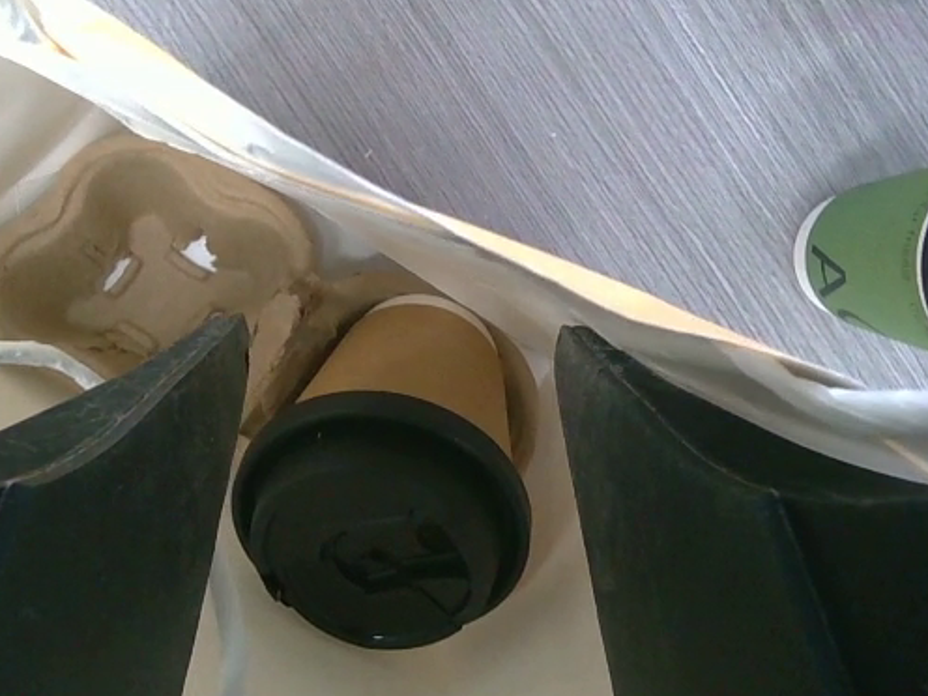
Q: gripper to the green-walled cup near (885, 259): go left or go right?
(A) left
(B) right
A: (B)
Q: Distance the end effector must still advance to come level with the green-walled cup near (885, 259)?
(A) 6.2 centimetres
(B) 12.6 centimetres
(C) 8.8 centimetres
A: (C)
